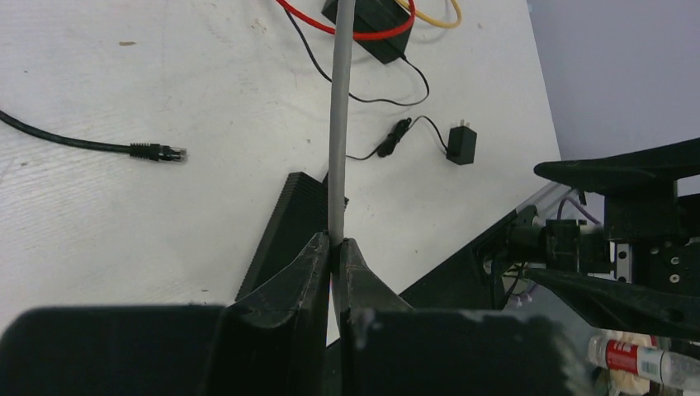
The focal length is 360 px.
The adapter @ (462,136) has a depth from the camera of 51 centimetres.
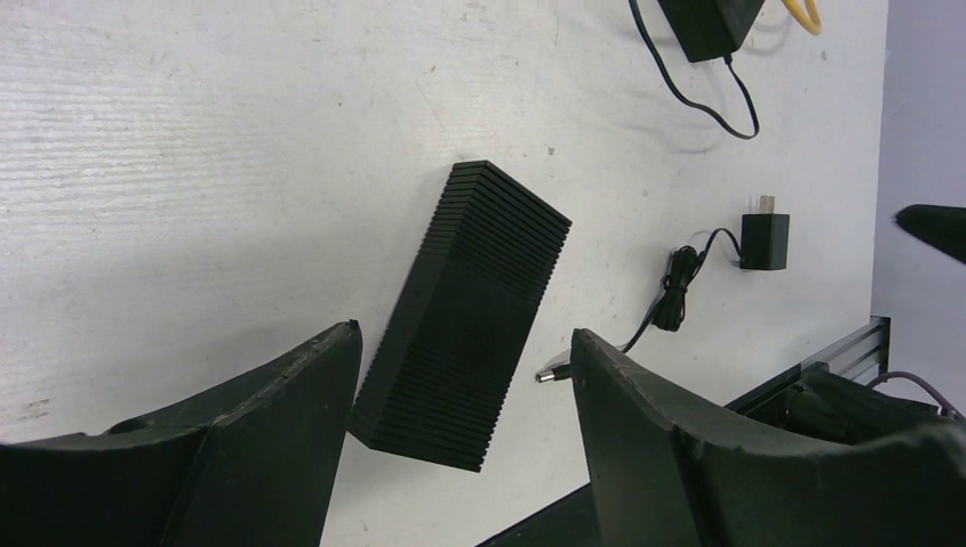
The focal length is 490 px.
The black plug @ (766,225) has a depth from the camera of 41 centimetres.
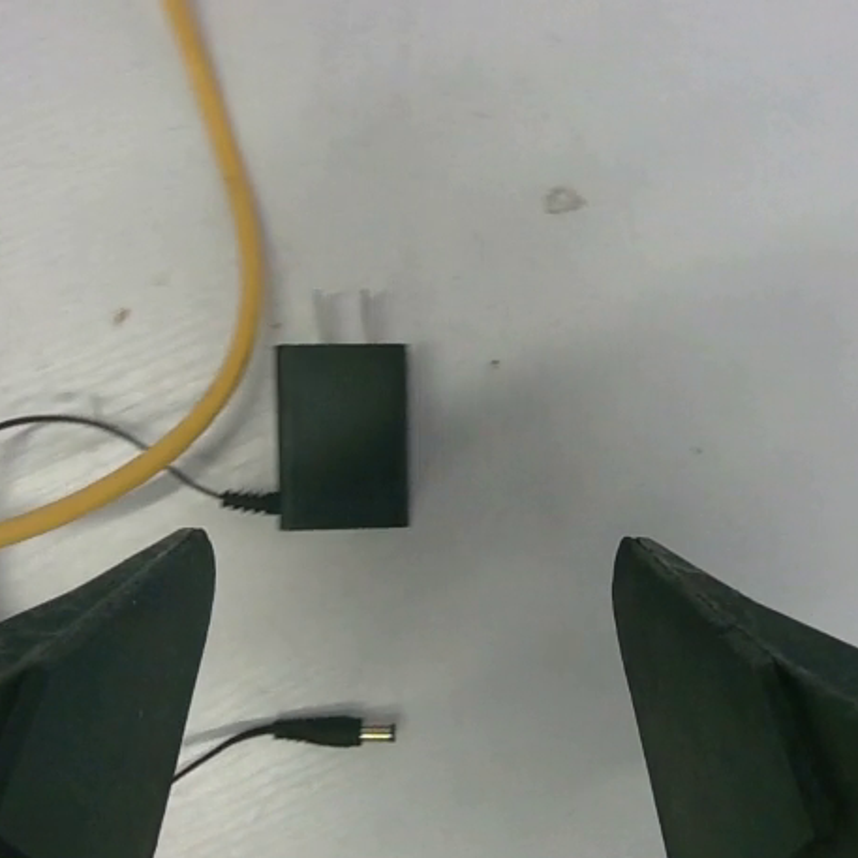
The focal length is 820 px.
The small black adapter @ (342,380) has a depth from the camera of 21 centimetres.
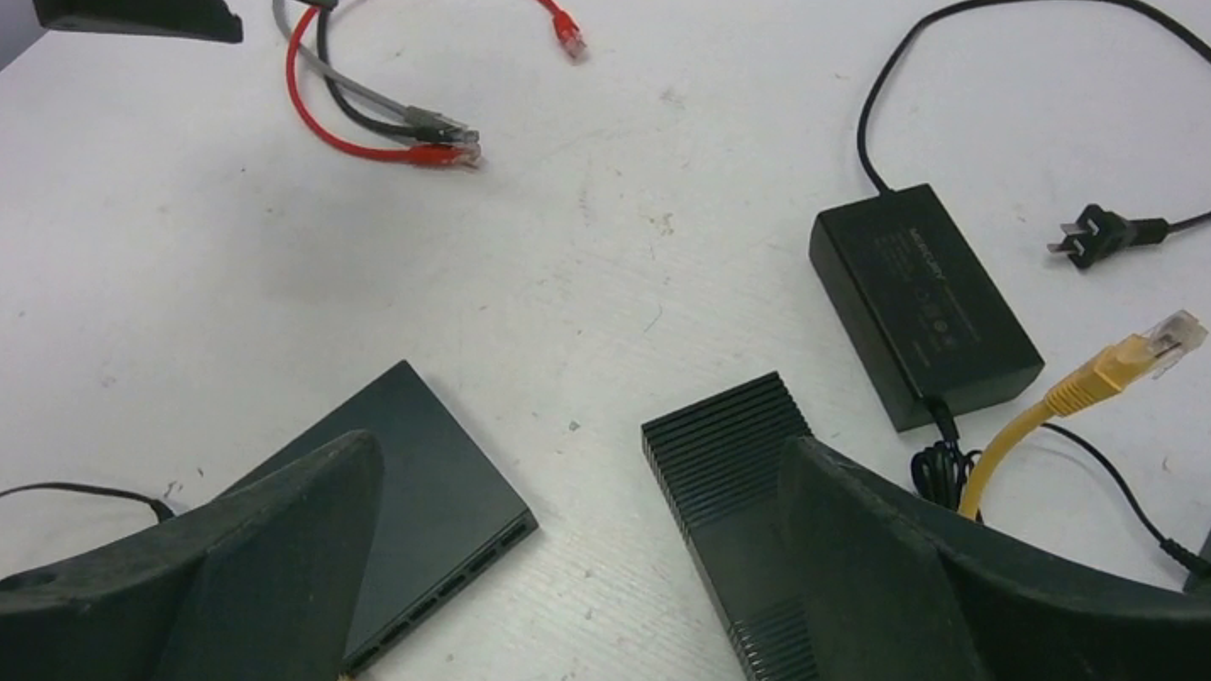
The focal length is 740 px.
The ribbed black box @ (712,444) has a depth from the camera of 31 centimetres.
